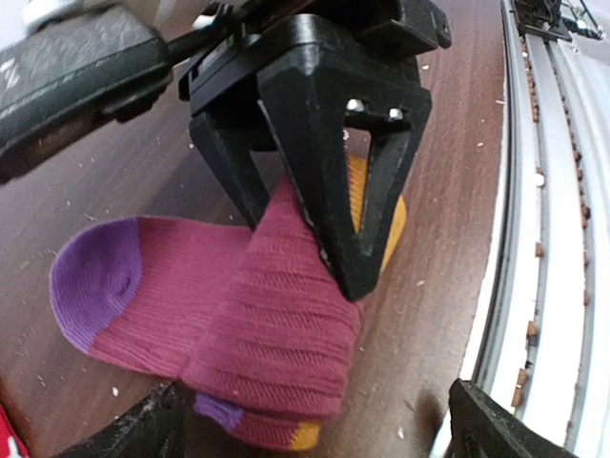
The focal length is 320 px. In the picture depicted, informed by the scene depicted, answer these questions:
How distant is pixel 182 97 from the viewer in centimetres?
12.4

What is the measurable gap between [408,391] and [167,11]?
0.148m

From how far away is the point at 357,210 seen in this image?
11.0cm

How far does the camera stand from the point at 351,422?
107 millimetres

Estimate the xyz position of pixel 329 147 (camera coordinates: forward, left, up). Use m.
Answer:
(0.081, -0.004, 0.024)

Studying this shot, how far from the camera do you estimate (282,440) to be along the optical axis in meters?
0.078

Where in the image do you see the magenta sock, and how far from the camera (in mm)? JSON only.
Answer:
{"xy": [239, 316], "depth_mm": 91}

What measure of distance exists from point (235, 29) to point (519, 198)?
6.20 inches

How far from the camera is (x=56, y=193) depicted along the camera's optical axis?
0.219 meters

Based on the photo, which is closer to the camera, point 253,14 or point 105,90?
point 105,90

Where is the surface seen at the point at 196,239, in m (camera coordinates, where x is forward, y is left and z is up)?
(0.152, 0.058, 0.000)

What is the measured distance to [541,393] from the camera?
0.097 m

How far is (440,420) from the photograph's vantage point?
102mm

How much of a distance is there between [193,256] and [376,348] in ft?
0.310

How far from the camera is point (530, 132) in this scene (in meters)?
0.174

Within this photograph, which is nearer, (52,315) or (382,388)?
(382,388)

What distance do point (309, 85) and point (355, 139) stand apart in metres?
0.122

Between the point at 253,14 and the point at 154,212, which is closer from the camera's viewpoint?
the point at 253,14
